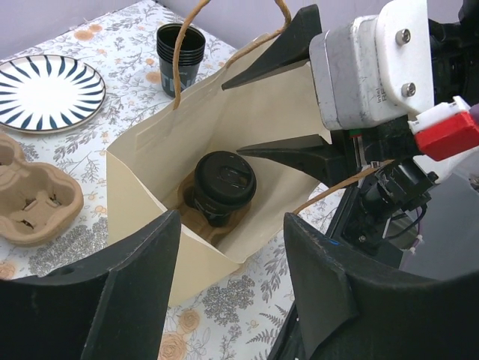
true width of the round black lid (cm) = 7.9
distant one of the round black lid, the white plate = white plate
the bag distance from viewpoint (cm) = 38.3
